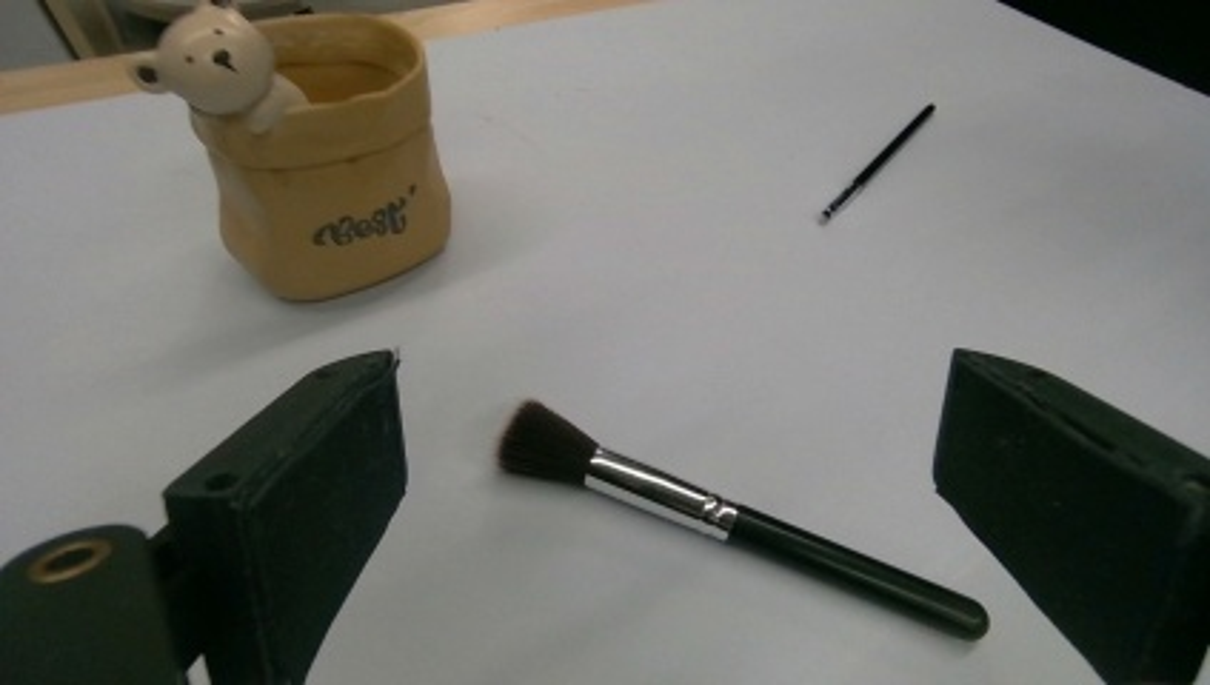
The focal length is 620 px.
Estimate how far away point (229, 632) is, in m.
0.06
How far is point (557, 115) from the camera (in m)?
0.34
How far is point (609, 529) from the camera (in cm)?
18.7
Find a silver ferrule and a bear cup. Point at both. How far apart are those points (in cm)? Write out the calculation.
Silver ferrule: pixel (623, 478), depth: about 18.9 cm
Bear cup: pixel (335, 192), depth: about 20.5 cm
Difference across the image: about 13.2 cm
Depth difference = 20.5 - 18.9 = 1.6 cm
Straight-line distance = sqrt(difference across the image^2 + depth difference^2) = sqrt(13.2^2 + 1.6^2) = 13.3 cm
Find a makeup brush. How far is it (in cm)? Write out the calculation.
Position in the image: (549, 449)
Opposite edges: (505, 430), (976, 603)
Size in pixels = sqrt((976 - 505)^2 + (603 - 430)^2) = 502 px
True size: about 14.4 cm
Depth = focal length * true size / size in pixels = 620 * 14.4 / 502 = 17.8 cm
